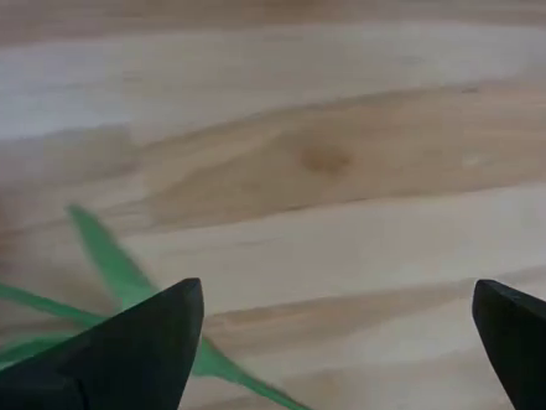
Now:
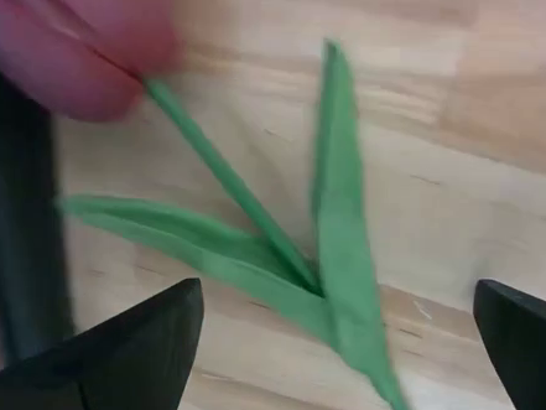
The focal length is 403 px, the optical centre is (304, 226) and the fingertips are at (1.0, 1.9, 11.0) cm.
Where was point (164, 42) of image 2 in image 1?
out of view
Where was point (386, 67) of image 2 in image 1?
[112, 205]
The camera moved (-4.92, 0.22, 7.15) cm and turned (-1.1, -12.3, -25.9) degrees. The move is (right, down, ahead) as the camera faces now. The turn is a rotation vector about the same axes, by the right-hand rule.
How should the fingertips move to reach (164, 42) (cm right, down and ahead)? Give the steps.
In image 1: out of view, so can't triangulate
Estimated depth: about 9.9 cm
Right of the camera = (x - centre x) * depth / focal length = (164 - 304) * 9.9 / 403 = -3.4 cm
Down from the camera = (y - centre y) * depth / focal length = (42 - 226) * 9.9 / 403 = -4.5 cm
Offset = (right, down, depth) - fingertips = (-3.4, -4.5, 9.9) - (1.0, 1.9, 11.0) = (-4.4, -6.4, -1.1) cm
Is that point where the fingertips would close? no
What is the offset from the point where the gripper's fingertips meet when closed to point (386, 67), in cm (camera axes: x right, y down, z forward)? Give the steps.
In image 1: (112, 205)
Lens distortion: small
With the camera's turn undone = (112, 205) rotated by (1.1, 12.3, 25.9) degrees = (234, 141)
Shift in x = 234 - 386 = -152 px
Pixels from centre = 234 - 304 = -70 px
Depth = (focal length * move right - pixels from centre * move ahead) / shift = (403 * (-4.92) - (-70) * 7.15) / (-152) = (-1982.76 - (-500.5)) / (-152) = -1482.26 / (-152) = 9.8 cm
Right of the camera = (x - centre x) * depth / focal length = (386 - 304) * 9.8 / 403 = 2.0 cm
Down from the camera = (y - centre y) * depth / focal length = (67 - 226) * 9.8 / 403 = -3.9 cm
Offset = (right, down, depth) - fingertips = (2.0, -3.9, 9.8) - (1.0, 1.9, 11.0) = (1.0, -5.8, -1.2) cm
Is that point where the fingertips would close? no
